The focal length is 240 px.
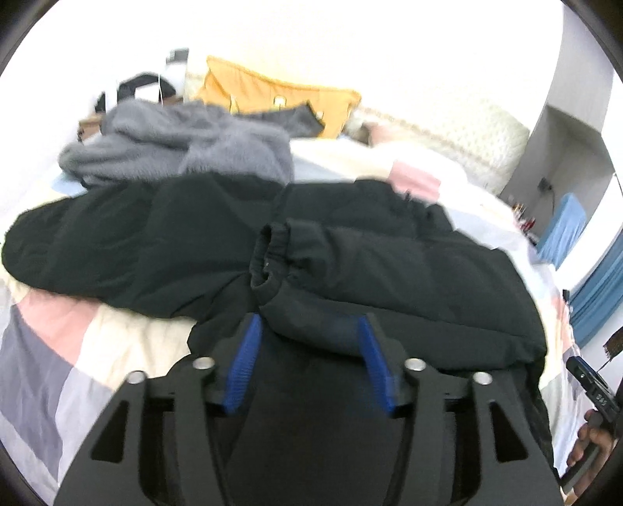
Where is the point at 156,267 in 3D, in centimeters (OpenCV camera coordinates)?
(-15.5, 1.1, 21.0)

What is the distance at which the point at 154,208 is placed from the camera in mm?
246

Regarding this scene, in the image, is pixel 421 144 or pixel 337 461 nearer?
pixel 337 461

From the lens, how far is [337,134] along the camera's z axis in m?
0.755

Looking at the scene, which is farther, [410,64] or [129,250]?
[410,64]

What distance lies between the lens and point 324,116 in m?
0.714

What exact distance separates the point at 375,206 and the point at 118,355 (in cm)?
39.5

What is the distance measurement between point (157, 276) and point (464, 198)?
0.818m

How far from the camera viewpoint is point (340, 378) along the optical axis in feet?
0.582

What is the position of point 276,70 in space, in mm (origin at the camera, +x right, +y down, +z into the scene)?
(-129, -752, 749)

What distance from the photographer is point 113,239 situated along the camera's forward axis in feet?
0.685

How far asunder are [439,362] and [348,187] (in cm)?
28.3

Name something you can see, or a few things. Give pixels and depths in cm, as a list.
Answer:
- elastic cuff (273,257): 22.8 cm
- black puffer jacket (389,273): 22.1 cm
- yellow pillow (273,101): 72.6 cm
- grey fleece (187,152): 35.8 cm

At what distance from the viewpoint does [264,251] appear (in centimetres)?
23.8

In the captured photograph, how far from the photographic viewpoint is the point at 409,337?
0.598 ft

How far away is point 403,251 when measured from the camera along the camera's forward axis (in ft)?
0.805

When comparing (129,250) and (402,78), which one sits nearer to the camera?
(129,250)
